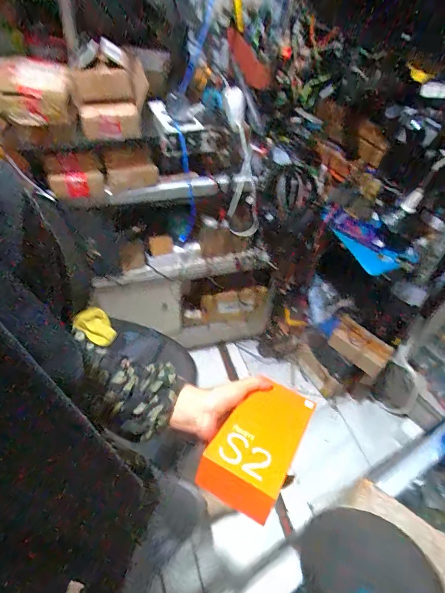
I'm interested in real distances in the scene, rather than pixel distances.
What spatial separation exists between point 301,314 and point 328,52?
3.041 ft

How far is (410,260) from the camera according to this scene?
1.188m

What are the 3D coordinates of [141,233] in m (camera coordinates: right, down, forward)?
(-0.260, -0.203, 1.180)

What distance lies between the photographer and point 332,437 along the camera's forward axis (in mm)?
1544

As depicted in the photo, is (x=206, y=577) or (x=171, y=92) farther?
(x=206, y=577)

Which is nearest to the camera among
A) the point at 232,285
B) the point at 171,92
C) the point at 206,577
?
the point at 171,92

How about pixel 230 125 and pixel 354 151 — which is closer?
pixel 230 125

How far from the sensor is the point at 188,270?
4.503ft

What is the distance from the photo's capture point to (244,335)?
1.707m

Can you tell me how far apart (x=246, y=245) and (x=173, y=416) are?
942 millimetres

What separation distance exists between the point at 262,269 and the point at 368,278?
1.273ft

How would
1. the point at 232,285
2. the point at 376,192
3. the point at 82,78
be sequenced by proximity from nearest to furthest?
the point at 82,78, the point at 376,192, the point at 232,285

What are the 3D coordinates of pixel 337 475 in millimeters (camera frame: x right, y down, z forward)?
(459, 716, 1470)

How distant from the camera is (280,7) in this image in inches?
47.83

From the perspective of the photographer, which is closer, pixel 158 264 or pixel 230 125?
pixel 230 125

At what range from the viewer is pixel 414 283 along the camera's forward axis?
1.239 metres

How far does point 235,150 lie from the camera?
1.050 meters

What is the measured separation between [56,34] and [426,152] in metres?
0.968

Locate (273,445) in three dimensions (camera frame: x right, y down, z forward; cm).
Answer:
(6.1, 17.9, 43.9)

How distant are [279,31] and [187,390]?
131.1cm

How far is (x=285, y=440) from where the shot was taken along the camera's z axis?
1.469 feet

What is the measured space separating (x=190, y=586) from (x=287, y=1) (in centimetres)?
183.6

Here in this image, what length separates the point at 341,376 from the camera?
64.99 inches
